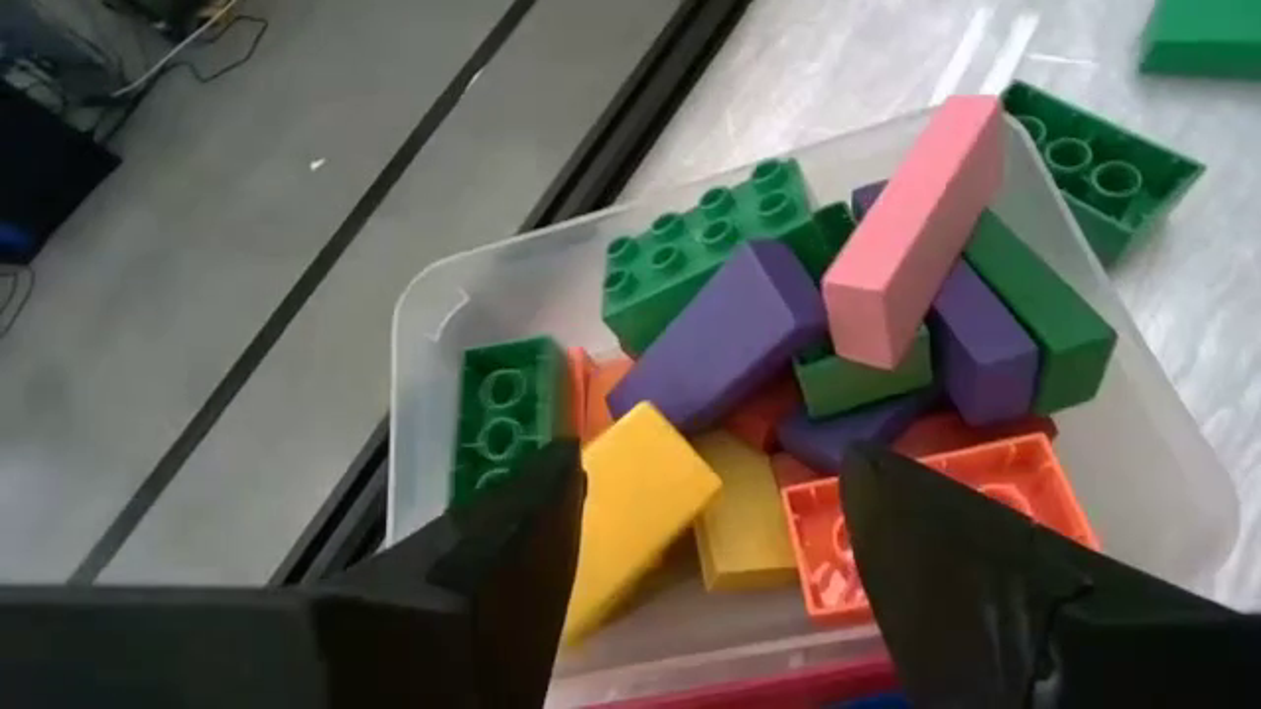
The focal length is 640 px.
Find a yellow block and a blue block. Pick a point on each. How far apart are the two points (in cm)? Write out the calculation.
Yellow block: pixel (741, 528), depth ~ 17.5 cm
Blue block: pixel (755, 316), depth ~ 15.4 cm
Offset across the image ~ 5.7 cm
Depth offset = 17.5 - 15.4 = 2.1 cm
Straight-line distance = sqrt(offset across the image**2 + depth offset**2) = sqrt(5.7**2 + 2.1**2) = 6.1 cm
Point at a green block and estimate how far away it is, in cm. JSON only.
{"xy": [1074, 335], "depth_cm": 13.9}
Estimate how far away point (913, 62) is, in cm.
26.4
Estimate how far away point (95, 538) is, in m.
1.462
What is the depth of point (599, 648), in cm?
18.5
